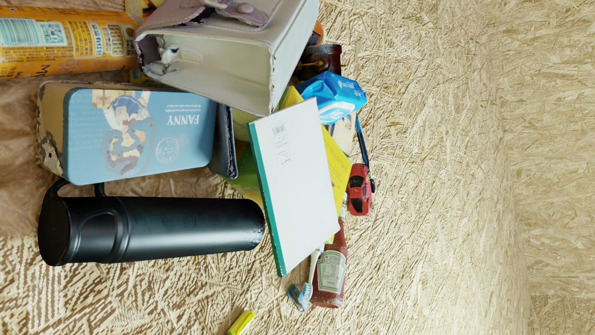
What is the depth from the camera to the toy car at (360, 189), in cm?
84.8
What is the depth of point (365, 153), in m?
0.92
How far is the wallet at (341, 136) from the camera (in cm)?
84.0
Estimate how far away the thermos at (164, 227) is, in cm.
46.2
